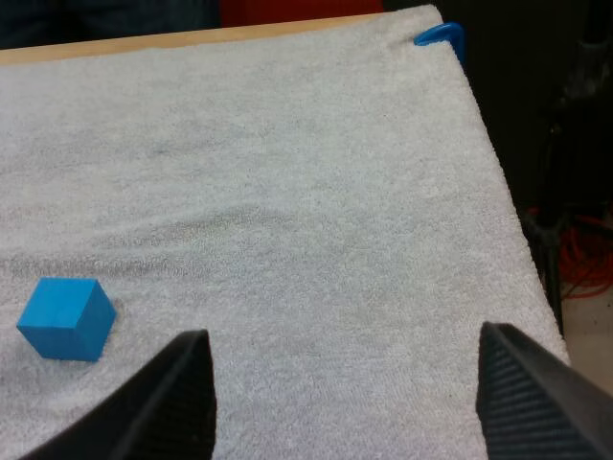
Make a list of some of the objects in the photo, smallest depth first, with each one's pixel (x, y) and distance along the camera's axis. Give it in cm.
1. blue cube: [62, 318], 35.9 cm
2. white towel: [334, 208], 45.8 cm
3. blue plastic clamp: [453, 33], 61.4 cm
4. red cable: [586, 258], 123.9 cm

